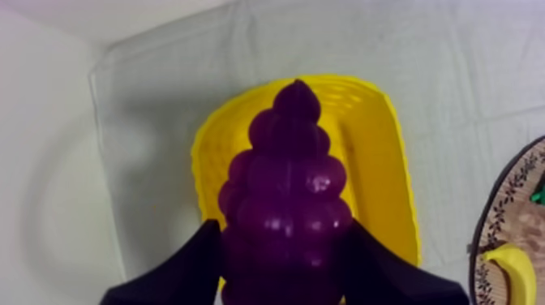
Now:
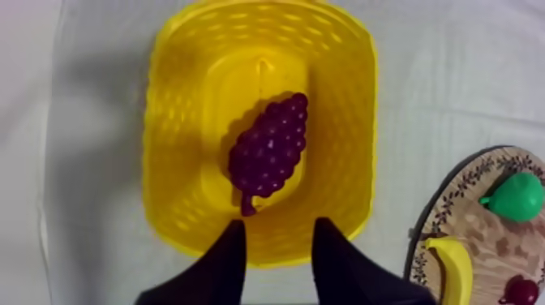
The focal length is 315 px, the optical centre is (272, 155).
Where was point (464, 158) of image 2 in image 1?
[507, 163]
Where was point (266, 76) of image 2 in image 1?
hidden
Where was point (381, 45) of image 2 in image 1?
[402, 77]
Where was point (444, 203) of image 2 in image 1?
[496, 213]
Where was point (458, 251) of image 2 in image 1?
[516, 256]
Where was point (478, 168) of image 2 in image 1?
[522, 169]
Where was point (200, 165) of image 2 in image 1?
hidden
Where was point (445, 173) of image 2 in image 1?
[492, 184]
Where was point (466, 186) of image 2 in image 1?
[514, 190]
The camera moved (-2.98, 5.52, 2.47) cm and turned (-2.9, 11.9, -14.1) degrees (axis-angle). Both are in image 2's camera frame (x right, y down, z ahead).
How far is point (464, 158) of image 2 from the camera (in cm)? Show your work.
Same point in image 1: (507, 163)
Lens distortion: too large to triangulate
Estimated depth ≈ 36.8 cm
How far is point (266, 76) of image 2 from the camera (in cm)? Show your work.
Same point in image 1: hidden, so can't triangulate
Estimated depth ≈ 35.9 cm
